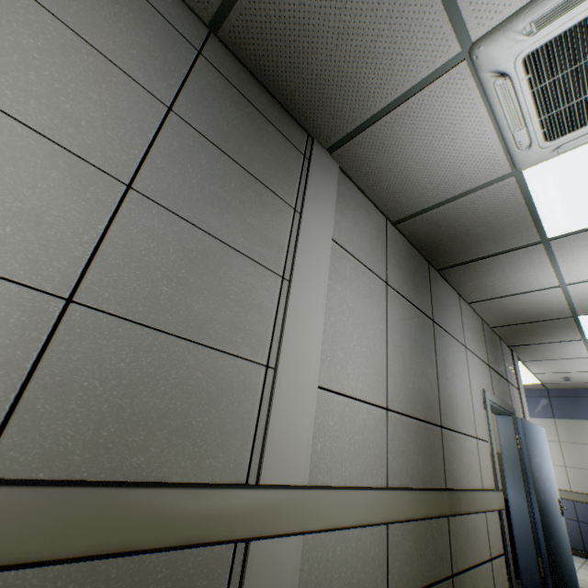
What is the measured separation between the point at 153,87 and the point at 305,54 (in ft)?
2.96

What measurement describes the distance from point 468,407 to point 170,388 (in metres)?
3.24

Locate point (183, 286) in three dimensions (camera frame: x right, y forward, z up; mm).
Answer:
(-448, 1190, 32)

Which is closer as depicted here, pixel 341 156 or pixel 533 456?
pixel 341 156

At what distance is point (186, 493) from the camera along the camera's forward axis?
38.6 inches

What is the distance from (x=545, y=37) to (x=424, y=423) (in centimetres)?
249

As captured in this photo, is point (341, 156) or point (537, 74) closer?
point (537, 74)

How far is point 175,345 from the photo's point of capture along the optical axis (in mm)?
1115

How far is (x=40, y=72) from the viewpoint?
3.30 ft

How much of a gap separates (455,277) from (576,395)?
6356 millimetres

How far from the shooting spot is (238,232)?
1459 mm

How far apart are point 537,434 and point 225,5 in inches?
249

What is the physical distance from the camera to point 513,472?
4043 millimetres

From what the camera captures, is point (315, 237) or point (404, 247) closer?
point (315, 237)

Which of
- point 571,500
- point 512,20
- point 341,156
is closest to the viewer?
point 512,20

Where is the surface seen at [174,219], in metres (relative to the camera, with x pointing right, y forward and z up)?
(-0.50, 1.23, 0.31)

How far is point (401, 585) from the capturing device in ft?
5.64

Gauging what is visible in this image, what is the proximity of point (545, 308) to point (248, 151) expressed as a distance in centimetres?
427

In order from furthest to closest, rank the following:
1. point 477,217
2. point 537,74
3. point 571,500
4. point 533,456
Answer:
point 571,500 > point 533,456 > point 477,217 > point 537,74

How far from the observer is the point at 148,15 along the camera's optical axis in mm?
1379

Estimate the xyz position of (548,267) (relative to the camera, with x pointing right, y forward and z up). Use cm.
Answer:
(267, 309, 28)

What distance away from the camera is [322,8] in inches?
58.7

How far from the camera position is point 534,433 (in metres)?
4.46
